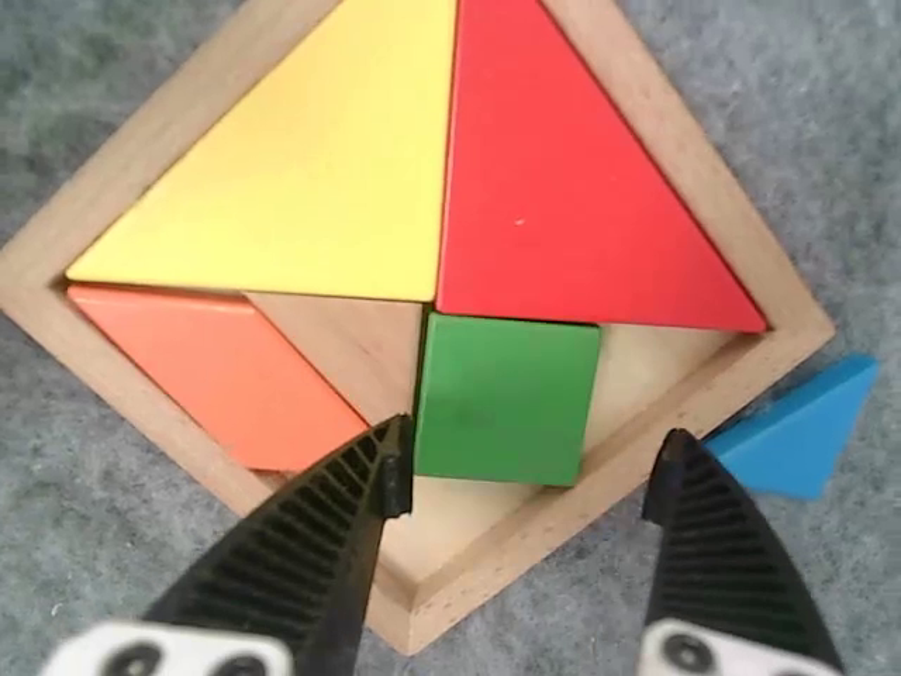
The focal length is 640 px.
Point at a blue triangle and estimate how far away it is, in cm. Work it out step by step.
Location: (796, 430)
Endpoints: (785, 394), (832, 471)
Size in pixels = √((832 - 785)² + (471 - 394)²) = 90 px
Physical size ≈ 2.0 cm
Depth = focal length × physical size / size in pixels = 640 × 2.0 / 90 = 14.2 cm
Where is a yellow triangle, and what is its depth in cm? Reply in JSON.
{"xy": [311, 169], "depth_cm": 11.7}
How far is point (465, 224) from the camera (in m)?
0.122
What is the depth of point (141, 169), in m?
0.116
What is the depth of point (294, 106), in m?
0.114
